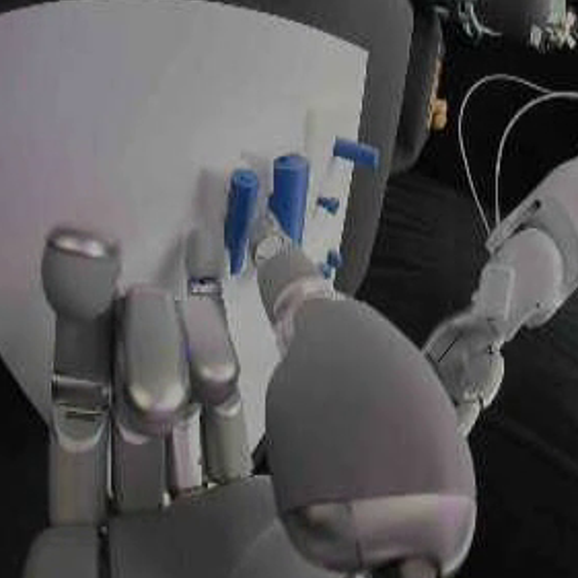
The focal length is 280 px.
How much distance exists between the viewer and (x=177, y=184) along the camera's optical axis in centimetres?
12.4

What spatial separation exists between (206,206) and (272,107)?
7.2cm

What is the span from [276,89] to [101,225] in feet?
0.429

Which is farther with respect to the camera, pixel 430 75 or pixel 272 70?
pixel 430 75

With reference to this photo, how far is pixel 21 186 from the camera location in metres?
0.061

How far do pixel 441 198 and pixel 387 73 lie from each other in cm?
246.1

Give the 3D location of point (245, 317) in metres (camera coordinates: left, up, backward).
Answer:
(0.035, -0.019, -0.223)

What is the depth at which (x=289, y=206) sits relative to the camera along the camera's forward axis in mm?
170

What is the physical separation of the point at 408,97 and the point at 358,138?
1.214 metres

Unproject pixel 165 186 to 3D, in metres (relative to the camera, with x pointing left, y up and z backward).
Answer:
(0.056, 0.039, -0.117)

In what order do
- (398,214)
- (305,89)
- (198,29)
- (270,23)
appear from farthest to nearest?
(398,214) > (305,89) > (270,23) > (198,29)

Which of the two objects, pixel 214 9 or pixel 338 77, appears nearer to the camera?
pixel 214 9

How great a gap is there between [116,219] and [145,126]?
33mm

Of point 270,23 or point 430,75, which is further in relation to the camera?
point 430,75

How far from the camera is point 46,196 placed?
0.070 metres

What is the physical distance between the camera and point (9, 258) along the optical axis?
6.2 centimetres

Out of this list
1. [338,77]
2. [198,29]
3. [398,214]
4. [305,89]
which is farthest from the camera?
[398,214]

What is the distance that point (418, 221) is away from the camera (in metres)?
2.010

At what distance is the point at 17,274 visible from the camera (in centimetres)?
6.6

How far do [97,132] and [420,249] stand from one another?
1897mm

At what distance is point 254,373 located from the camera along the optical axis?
27.6 centimetres

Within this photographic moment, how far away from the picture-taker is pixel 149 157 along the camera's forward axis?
10.5 cm

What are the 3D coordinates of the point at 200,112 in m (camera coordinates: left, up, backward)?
(0.041, 0.070, -0.122)
